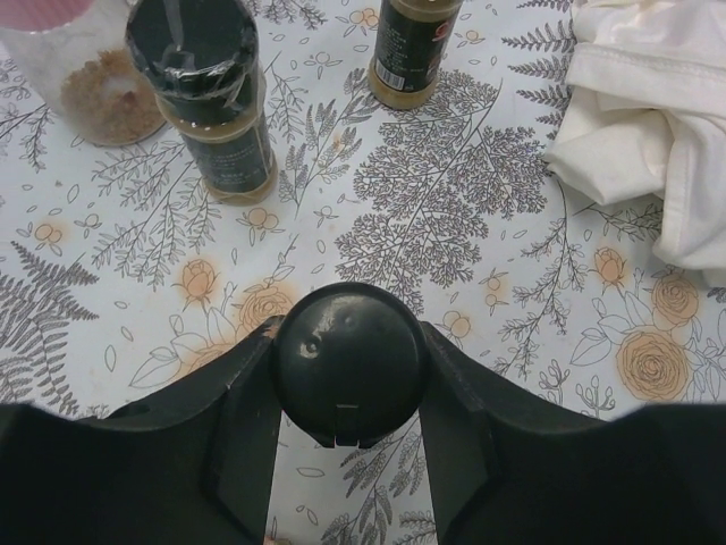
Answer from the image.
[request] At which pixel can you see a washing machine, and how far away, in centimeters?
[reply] I can't answer that: there isn't a washing machine in the photo.
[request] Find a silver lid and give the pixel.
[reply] I don't see a silver lid.
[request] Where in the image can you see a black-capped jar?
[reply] (209,101)
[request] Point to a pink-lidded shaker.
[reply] (57,57)
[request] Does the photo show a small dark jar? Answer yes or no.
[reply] Yes.
